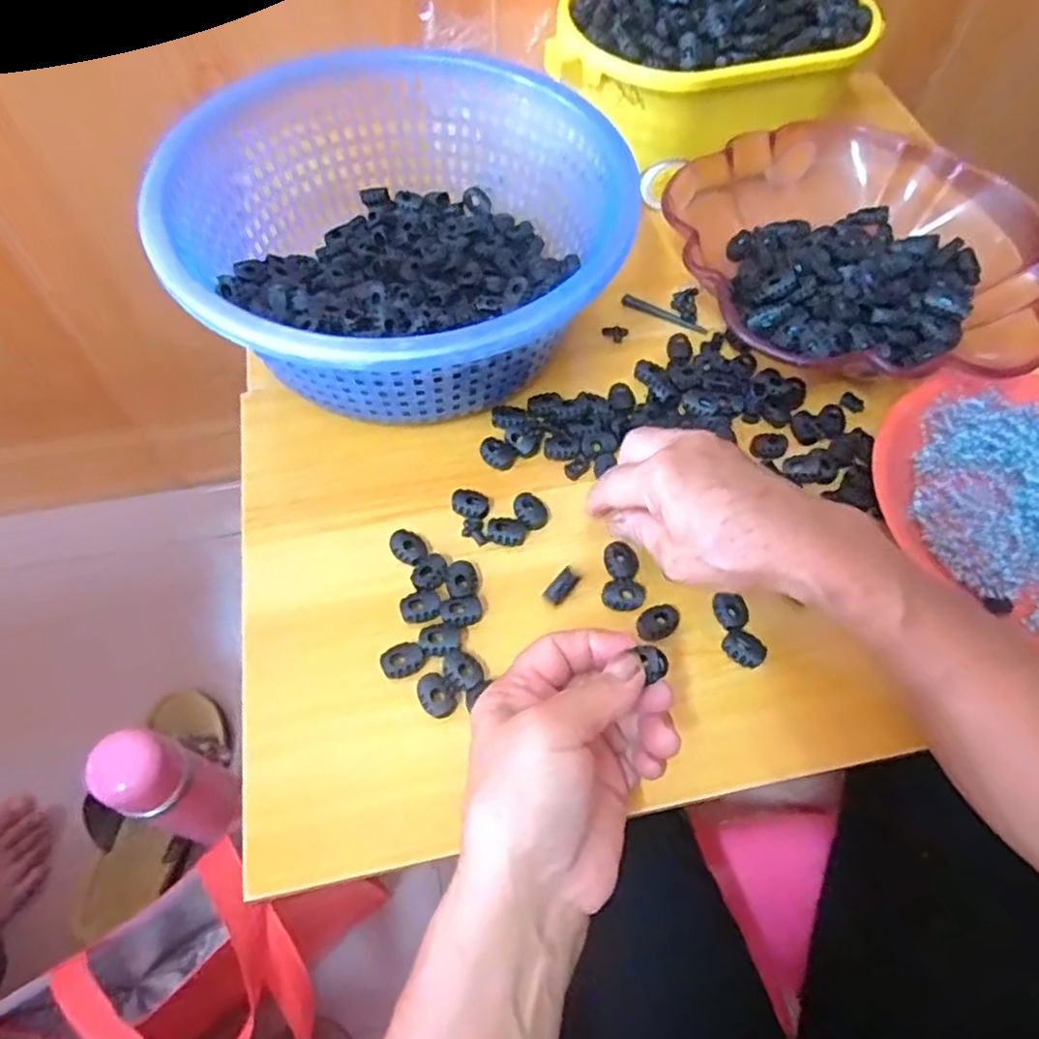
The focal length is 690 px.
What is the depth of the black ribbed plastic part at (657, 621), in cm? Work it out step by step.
Opposite edges: (636, 622), (679, 622)
Real size ≈ 2.3 cm
Apparent size = 679 - 636 = 43 px
Distance from the camera = focal length · real size / apparent size = 690 · 2.3 / 43 = 36.9 cm
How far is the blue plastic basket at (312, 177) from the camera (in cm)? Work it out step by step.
Opposite edges: (138, 234), (637, 234)
Real size ≈ 31.9 cm
Apparent size = 637 - 138 = 499 px
Distance from the camera = focal length · real size / apparent size = 690 · 31.9 / 499 = 44.1 cm
